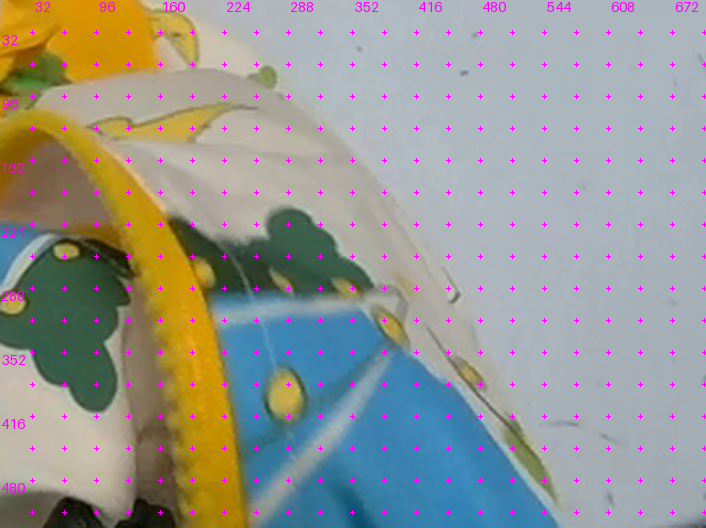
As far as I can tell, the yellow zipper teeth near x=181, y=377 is 12.0 cm from the camera.
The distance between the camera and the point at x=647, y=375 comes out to 47.5 cm.
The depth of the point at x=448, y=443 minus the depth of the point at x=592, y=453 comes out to -31.6 cm.
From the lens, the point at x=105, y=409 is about 13.2 cm away.
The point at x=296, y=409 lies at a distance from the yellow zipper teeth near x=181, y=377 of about 1.4 cm.
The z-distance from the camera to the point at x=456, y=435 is 13.1 cm.
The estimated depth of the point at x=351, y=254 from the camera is 14.8 cm.
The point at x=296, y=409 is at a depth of 12.2 cm.
